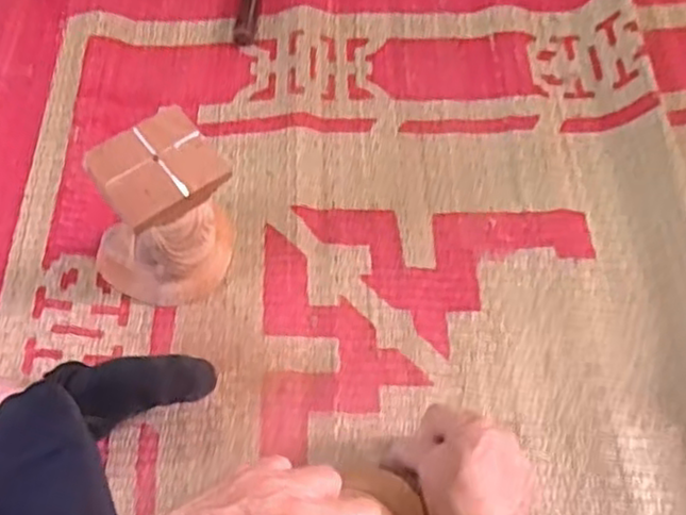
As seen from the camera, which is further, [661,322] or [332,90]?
[332,90]

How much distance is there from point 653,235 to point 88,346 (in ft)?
1.60

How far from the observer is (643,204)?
26.96 inches

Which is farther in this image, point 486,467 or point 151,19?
point 151,19

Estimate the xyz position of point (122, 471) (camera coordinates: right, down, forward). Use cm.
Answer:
(-17.0, 16.6, 56.3)

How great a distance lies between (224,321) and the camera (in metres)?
0.63

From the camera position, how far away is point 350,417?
0.59 metres

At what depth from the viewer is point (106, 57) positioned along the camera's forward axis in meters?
0.75

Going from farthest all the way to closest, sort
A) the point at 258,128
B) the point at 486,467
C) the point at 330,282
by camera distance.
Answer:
the point at 258,128
the point at 330,282
the point at 486,467

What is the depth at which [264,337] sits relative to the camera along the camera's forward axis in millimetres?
620

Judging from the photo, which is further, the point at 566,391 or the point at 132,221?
the point at 566,391

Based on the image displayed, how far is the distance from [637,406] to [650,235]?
15.5 cm

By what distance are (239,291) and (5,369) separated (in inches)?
7.98

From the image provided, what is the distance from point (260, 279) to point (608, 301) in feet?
0.97

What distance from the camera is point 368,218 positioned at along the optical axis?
681mm

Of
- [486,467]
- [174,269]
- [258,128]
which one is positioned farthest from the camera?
[258,128]

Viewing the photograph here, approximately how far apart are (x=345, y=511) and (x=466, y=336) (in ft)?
0.96

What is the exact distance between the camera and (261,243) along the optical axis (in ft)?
2.18

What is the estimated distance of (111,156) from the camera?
491 millimetres

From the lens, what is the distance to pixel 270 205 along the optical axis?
0.68 m

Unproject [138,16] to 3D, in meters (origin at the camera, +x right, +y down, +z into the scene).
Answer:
(-0.218, -0.257, 0.791)

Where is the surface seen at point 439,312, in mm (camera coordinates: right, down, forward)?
(81, 46, 640)

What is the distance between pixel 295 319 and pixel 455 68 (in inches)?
12.43
